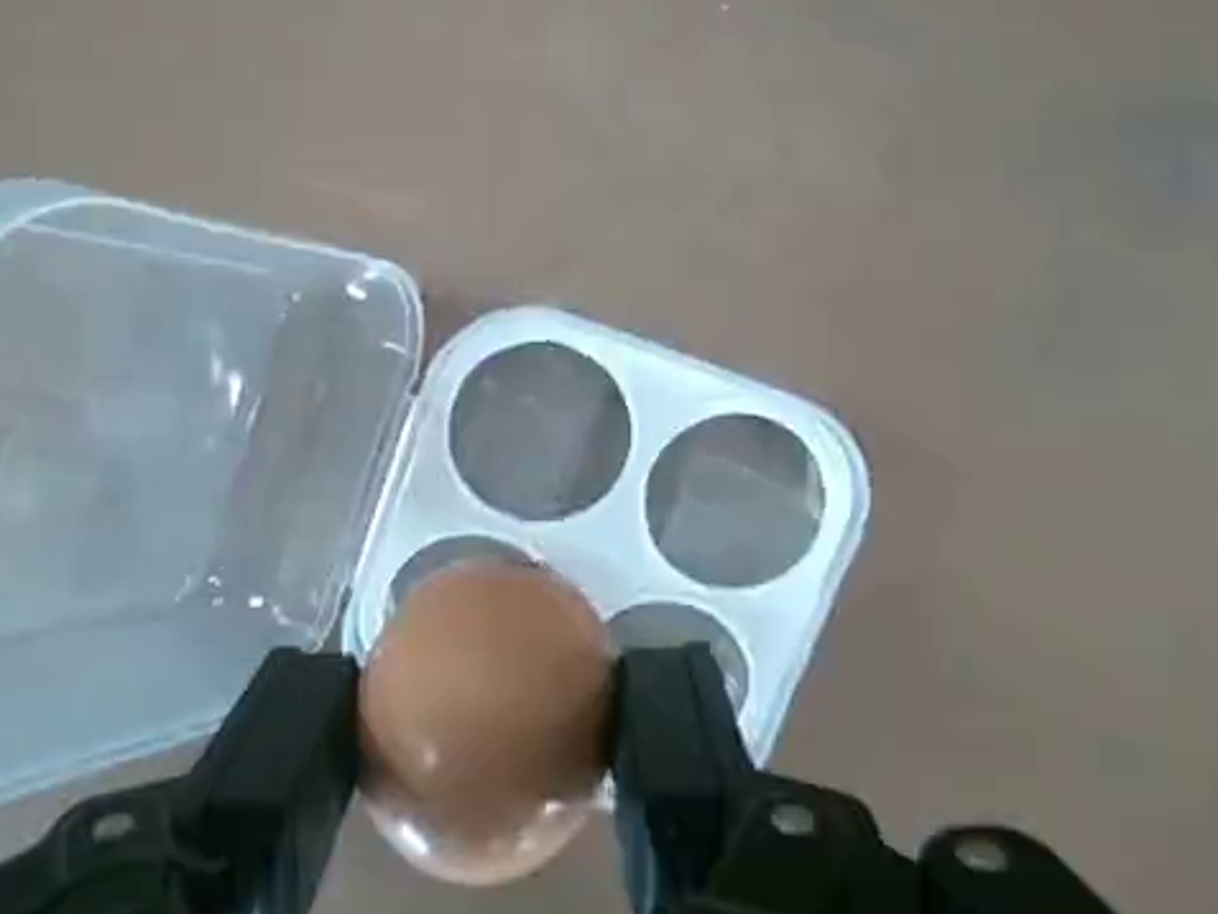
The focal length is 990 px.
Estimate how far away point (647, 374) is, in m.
0.216
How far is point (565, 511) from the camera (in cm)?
22.6
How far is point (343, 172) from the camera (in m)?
0.242
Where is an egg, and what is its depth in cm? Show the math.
Location: (486, 682)
Edges: (467, 884), (499, 556)
Size in the image = sqrt((499 - 467)^2 + (884 - 556)^2) = 330 px
Physical size ≈ 4.2 cm
Depth = focal length * physical size / size in the image = 990 * 4.2 / 330 = 12.6 cm
